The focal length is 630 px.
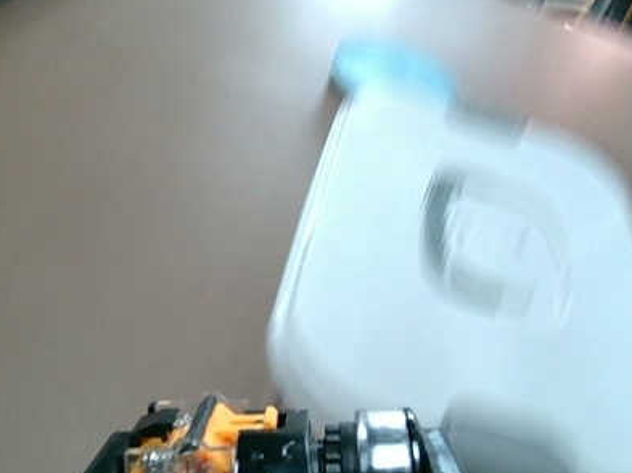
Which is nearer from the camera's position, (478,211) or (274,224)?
(478,211)

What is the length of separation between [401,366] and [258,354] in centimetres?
18.8

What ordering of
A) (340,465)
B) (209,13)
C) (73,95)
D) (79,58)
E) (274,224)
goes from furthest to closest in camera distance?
1. (209,13)
2. (79,58)
3. (73,95)
4. (274,224)
5. (340,465)

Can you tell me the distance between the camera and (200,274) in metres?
0.527

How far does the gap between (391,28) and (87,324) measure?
2.627 feet

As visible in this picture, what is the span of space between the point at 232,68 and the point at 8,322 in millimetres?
471

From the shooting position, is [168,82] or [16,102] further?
[168,82]

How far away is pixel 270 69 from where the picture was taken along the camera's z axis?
2.724ft

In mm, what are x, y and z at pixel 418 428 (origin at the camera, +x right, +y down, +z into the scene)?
(25, 47, 154)

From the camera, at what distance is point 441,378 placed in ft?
1.042

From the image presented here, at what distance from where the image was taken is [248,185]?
63.2cm

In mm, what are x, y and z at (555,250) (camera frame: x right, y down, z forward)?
(162, 9, 420)

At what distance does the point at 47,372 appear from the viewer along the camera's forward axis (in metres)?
0.423

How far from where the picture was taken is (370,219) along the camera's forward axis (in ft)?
1.307

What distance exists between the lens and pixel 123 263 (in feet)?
1.682

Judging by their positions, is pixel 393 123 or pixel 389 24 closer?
pixel 393 123

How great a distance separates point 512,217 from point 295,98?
0.424 metres

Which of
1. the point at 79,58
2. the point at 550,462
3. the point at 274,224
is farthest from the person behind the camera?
the point at 79,58

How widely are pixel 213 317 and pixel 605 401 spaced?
29.0cm

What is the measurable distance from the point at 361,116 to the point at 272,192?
18.1cm

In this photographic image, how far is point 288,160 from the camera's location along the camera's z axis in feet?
2.254

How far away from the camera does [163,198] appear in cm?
58.3

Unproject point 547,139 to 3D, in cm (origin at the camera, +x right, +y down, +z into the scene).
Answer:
(19.7, -8.3, 52.4)
